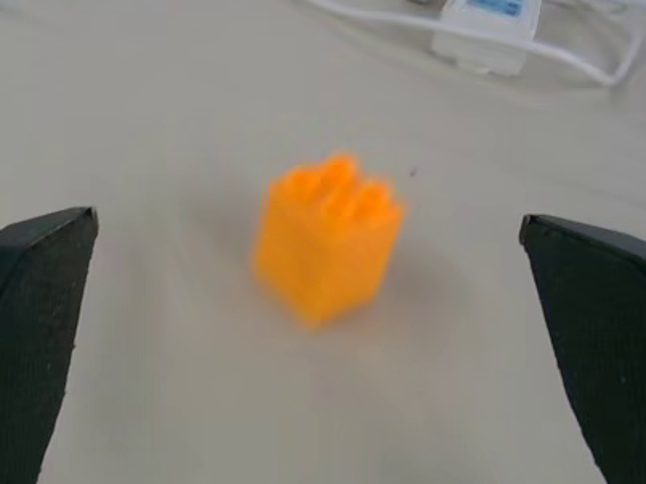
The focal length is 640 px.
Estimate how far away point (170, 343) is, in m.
0.193
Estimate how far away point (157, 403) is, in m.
0.174
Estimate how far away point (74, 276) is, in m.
0.091
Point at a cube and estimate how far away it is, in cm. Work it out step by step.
Position in the image: (327, 236)
Edge pixels: (296, 316), (351, 157)
Apparent size = sqrt((351 - 296)**2 + (316 - 157)**2) = 168 px
Physical size ~ 5.8 cm
Depth = focal length * physical size / apparent size = 640 * 5.8 / 168 = 22.1 cm
